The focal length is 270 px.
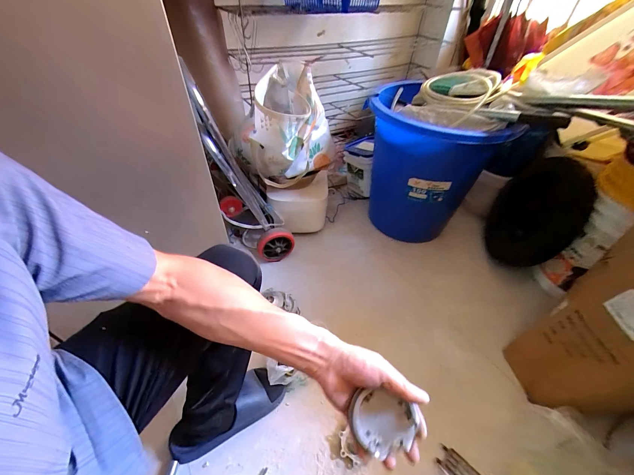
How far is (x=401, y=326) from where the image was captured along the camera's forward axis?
3.048ft

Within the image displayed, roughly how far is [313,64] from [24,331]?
1280mm

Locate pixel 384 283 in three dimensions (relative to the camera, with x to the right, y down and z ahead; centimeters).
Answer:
(25.3, 17.1, 101.3)

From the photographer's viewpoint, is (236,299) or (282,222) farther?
(282,222)

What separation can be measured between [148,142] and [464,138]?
80.5 cm

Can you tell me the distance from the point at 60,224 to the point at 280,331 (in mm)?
249

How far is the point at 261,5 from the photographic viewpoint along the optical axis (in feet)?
2.796

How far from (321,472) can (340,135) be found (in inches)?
57.72

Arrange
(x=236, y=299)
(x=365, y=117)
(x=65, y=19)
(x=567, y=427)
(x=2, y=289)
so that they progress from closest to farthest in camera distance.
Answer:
(x=2, y=289) → (x=236, y=299) → (x=65, y=19) → (x=567, y=427) → (x=365, y=117)

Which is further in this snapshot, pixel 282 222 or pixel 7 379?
pixel 282 222

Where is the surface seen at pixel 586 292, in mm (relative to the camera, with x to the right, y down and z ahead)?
(602, 123, 604)

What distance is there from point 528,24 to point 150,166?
1718mm

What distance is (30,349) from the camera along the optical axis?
186 mm

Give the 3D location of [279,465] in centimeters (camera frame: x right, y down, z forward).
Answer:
(-8.6, 51.9, 61.6)

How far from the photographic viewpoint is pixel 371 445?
33.1 centimetres

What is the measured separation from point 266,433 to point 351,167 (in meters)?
1.077

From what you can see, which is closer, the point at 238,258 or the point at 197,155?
the point at 238,258

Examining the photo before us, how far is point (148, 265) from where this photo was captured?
0.296m

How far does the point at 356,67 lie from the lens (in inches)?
51.35

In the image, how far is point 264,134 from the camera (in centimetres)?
72.1

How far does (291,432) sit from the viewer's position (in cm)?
65.7

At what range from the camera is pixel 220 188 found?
88.8 centimetres

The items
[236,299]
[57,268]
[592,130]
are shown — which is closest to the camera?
[57,268]
